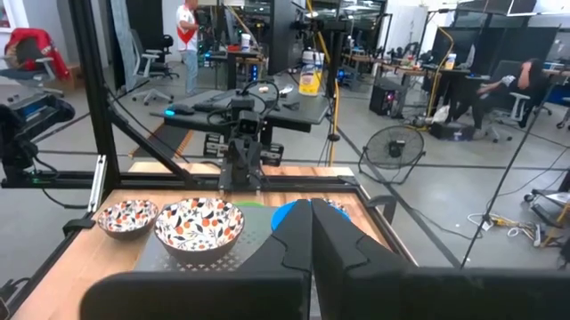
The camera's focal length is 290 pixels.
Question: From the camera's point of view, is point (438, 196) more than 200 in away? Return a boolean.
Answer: False

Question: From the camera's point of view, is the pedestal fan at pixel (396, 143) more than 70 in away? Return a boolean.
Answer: True

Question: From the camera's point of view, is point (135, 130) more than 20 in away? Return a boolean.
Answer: True

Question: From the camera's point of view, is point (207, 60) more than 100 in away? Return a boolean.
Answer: True

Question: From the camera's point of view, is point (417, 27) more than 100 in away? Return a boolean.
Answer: True

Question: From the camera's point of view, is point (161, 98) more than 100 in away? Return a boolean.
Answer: True

